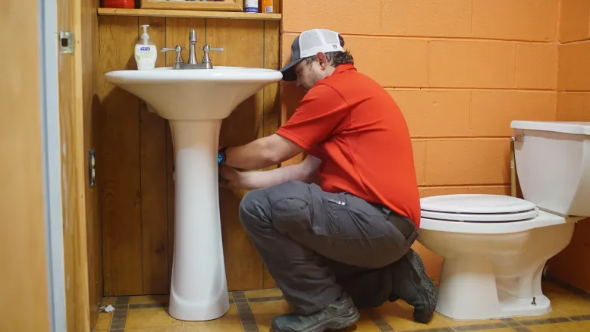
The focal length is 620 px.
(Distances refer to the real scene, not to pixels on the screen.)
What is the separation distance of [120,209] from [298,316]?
2.61ft

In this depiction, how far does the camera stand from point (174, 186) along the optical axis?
2343 mm

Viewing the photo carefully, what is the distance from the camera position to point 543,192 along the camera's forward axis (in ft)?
7.43

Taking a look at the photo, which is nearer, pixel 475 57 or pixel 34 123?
pixel 34 123

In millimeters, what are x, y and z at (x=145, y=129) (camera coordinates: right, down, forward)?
(-551, -133, 2298)

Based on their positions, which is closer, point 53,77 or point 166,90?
point 53,77

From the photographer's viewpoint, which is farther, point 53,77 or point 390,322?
point 390,322

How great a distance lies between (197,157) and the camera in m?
2.06

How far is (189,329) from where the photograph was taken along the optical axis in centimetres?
205

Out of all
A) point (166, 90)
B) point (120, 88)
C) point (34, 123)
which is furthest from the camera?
point (120, 88)

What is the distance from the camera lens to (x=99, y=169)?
2.27m

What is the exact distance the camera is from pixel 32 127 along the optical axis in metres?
1.44

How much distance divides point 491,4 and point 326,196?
115cm

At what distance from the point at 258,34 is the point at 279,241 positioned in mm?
831

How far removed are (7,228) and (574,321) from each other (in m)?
1.83

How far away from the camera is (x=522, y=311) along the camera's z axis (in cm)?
221

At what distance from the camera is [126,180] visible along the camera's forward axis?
2306mm

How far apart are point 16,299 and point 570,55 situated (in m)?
2.18

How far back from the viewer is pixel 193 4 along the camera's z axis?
2232 mm

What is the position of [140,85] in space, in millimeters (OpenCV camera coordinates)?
(-469, -245, 1898)

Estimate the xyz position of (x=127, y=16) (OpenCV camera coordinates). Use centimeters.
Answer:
(-59, -53, 222)

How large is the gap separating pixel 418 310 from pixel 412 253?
0.19 metres

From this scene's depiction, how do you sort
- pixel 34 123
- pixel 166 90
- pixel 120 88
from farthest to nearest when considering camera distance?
1. pixel 120 88
2. pixel 166 90
3. pixel 34 123
